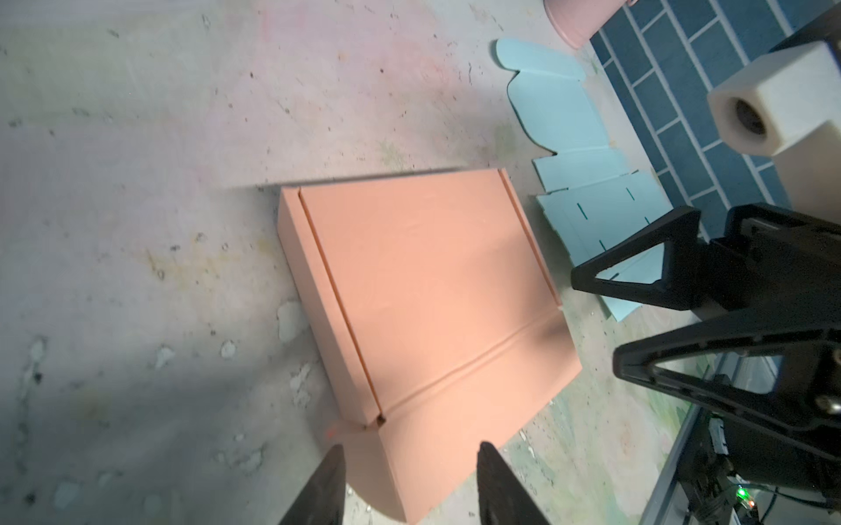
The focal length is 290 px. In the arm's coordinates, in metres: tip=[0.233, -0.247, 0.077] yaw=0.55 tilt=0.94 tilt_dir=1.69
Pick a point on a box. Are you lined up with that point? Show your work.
Box: pixel (430, 299)
Where the gripper would land if lowered vertically: (375, 448)
Error right in the image ≈ 0.026 m
Error up in the image ≈ 0.060 m
Image right, in the arm's axes = (cos(yaw), sin(yaw)) = (cos(0.55), sin(0.55)) = (0.853, 0.523)
Image up, in the arm's axes = (-sin(yaw), cos(yaw)) = (-0.523, 0.853)
Move = error right · image right + error up · image up = 0.026 · (0.853, 0.523) + 0.060 · (-0.523, 0.853) = (-0.009, 0.065) m
Goal = tip + move = (0.233, -0.247) + (-0.009, 0.065) = (0.224, -0.182) m
Distance to move = √((-0.009)² + 0.065²) = 0.066 m
Lined up (within 0.02 m)? 0.066 ≥ 0.02, so no
